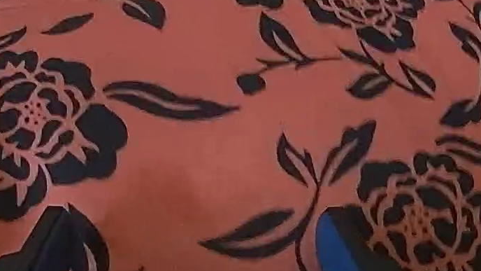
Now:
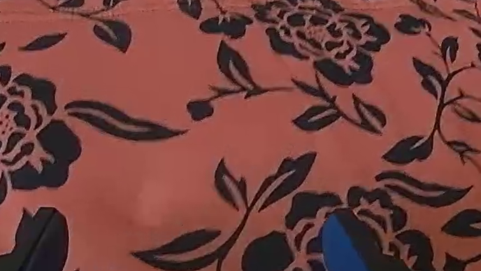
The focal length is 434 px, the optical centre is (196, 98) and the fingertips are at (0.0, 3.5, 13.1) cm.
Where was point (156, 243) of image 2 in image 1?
[224, 229]
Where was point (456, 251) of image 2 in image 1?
out of view
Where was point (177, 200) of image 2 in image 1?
[240, 181]
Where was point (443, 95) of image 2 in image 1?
out of view
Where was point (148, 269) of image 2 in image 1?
[220, 259]
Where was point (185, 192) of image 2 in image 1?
[248, 171]
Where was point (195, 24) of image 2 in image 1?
out of view
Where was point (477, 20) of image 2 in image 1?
out of view
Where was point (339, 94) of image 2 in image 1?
[387, 61]
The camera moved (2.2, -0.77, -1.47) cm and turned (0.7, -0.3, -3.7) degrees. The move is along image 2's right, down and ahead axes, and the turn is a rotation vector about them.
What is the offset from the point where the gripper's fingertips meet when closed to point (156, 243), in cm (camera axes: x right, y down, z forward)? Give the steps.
Same point in image 1: (224, 229)
Lens distortion: small
Without the rotation = (224, 229) rotated by (-0.7, 0.3, 3.7) degrees = (218, 236)
Shift in x = 218 - 156 = 62 px
Pixels from centre = 218 - 196 = 22 px
Depth = (focal length * move right - pixels from centre * move ahead) / shift = (434 * 2.2 - 22 * (-1.47)) / 62 = (954.8 - (-32.34)) / 62 = 987.14 / 62 = 15.9 cm
Right of the camera ~ -1.5 cm
Down from the camera ~ 5.5 cm
From the fingertips = (right, down, depth) - fingertips = (-1.5, 5.5, 15.9) - (0.0, 3.5, 13.1) = (-1.5, 2.0, 2.8) cm
Would the fingertips close on that exact spot? no
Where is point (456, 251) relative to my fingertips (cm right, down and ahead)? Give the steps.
Same point in image 1: out of view, so can't triangulate
Depth ~ 15.1 cm
Right of the camera ~ 11.0 cm
Down from the camera ~ 6.4 cm
From the fingertips = (right, down, depth) - fingertips = (11.0, 6.4, 15.1) - (0.0, 3.5, 13.1) = (11.0, 2.9, 2.0) cm
Would the fingertips close on that exact spot? no
